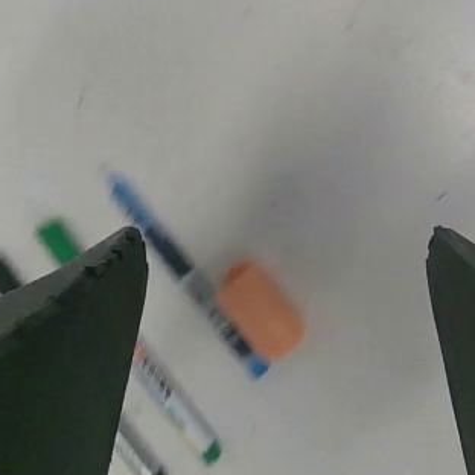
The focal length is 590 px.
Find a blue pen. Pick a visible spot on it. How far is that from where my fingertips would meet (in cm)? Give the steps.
Where the fingertips would meet: pixel (288, 245), depth ≈ 14.9 cm
Blue pen: pixel (198, 288), depth ≈ 27.2 cm
Ahead = object depth - fingertip depth = 27.2 - 14.9 = 12.3 cm
Right of the fingertips ≈ -4.3 cm
Down from the fingertips ≈ 3.5 cm
Distance = √(ahead² + right² + down²) = √(12.3² + (-4.3)² + 3.5²) = 13.5 cm
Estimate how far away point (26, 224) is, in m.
0.29
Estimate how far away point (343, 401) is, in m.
0.27
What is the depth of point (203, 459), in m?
0.28
